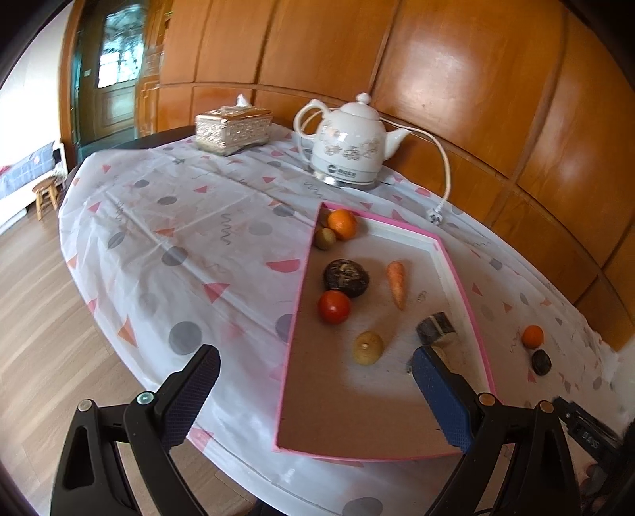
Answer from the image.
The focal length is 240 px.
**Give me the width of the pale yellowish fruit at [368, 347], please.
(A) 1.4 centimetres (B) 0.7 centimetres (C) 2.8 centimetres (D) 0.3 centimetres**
(C)

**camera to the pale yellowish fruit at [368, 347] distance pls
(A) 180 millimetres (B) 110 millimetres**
(A)

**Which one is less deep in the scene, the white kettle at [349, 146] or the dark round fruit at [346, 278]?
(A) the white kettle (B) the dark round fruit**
(B)

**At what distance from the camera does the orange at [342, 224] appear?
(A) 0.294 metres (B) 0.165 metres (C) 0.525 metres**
(A)

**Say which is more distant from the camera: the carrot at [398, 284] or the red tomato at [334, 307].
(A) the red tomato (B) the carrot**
(B)

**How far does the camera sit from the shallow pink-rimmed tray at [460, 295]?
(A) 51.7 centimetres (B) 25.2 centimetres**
(B)

